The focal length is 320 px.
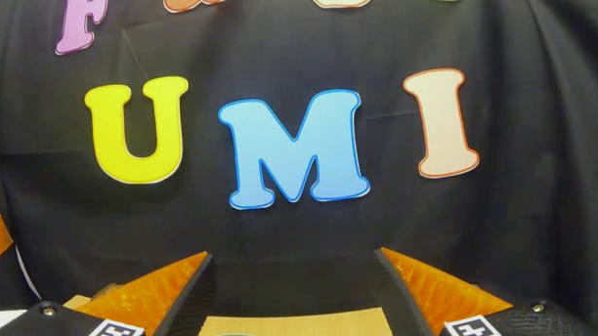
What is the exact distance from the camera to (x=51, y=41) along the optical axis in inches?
25.47

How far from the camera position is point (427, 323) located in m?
0.082

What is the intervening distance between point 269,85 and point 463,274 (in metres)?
0.795

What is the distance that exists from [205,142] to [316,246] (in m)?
0.395

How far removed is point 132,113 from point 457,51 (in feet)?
2.984

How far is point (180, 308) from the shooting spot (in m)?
0.094

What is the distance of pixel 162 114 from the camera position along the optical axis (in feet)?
2.378

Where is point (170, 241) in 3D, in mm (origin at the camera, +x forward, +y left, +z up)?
(746, 326, -226)

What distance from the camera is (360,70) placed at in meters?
0.744

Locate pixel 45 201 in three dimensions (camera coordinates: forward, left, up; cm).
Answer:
(68.4, 72.2, -14.5)

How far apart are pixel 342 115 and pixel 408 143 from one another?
0.602 ft

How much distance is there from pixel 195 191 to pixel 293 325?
46.3 centimetres

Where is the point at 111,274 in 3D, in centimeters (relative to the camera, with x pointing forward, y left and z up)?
(74.5, 52.8, -37.4)

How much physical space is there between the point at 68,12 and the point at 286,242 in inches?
39.21

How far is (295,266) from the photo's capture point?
0.755m

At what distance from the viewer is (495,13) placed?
735 millimetres

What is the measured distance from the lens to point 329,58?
2.440 feet

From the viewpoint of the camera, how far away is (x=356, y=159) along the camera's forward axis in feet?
2.426
